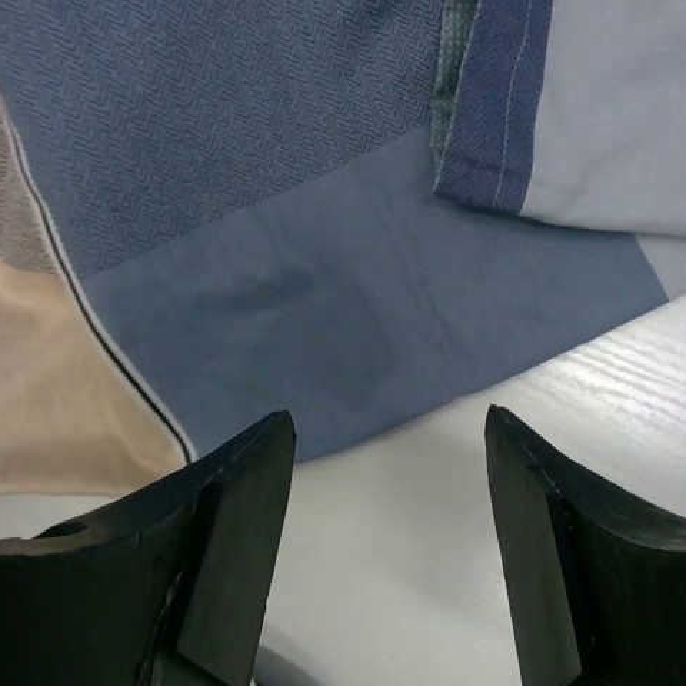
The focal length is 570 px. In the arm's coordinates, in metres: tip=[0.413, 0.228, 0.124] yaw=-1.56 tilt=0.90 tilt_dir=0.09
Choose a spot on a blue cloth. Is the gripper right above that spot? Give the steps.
Blue cloth: pixel (306, 286)
Going straight down, the gripper lands at: (419, 399)
Error right in the picture ≈ -0.045 m
Error up in the picture ≈ 0.046 m
Picture right, in the arm's axes = (cos(yaw), sin(yaw)) = (cos(-1.56), sin(-1.56)) = (0.011, -1.000)
Picture up, in the arm's axes = (-sin(yaw), cos(yaw)) = (1.000, 0.011)
Move = error right · picture right + error up · picture up = -0.045 · (0.011, -1.000) + 0.046 · (1.000, 0.011) = (0.046, 0.046) m
Goal = tip + move = (0.413, 0.228) + (0.046, 0.046) = (0.459, 0.274) m
Length of the move = √(0.046² + 0.046²) = 0.065 m
Lined up (within 0.02 m)? 0.065 ≥ 0.02, so no
